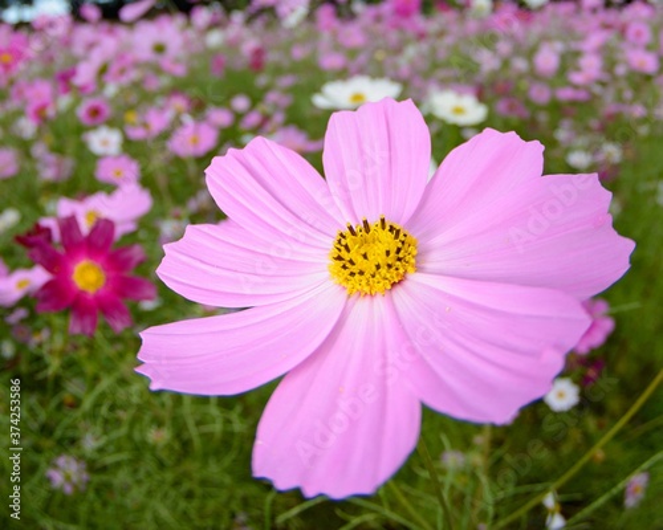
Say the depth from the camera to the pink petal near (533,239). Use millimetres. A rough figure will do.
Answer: 146mm
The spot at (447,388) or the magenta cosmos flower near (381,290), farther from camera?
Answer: The magenta cosmos flower near (381,290)
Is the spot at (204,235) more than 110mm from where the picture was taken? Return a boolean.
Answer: True
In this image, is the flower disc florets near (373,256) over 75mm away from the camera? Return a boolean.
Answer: True
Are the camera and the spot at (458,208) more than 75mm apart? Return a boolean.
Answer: True
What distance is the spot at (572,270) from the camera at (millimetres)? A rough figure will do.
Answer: 140mm
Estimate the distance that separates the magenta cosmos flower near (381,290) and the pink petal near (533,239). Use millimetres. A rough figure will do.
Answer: 28mm
